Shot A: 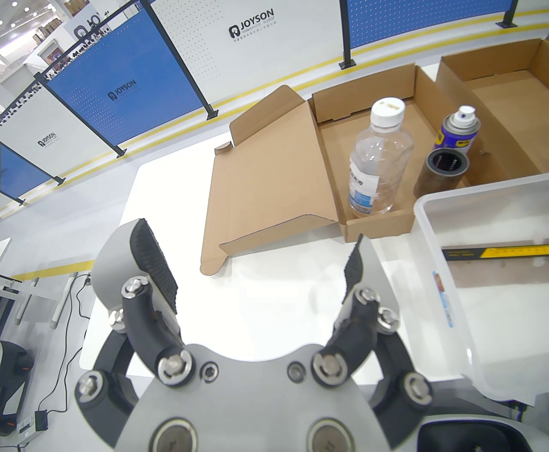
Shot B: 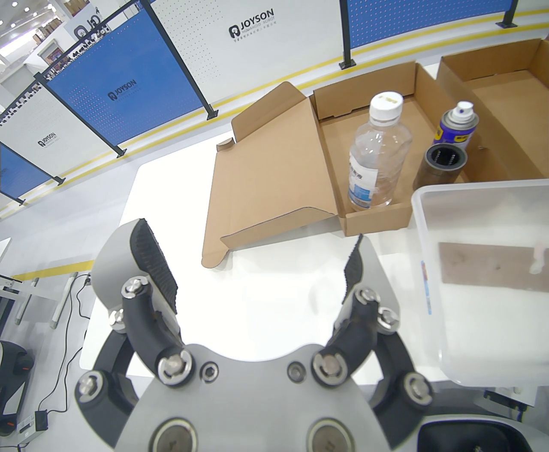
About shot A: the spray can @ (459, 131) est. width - 45 mm
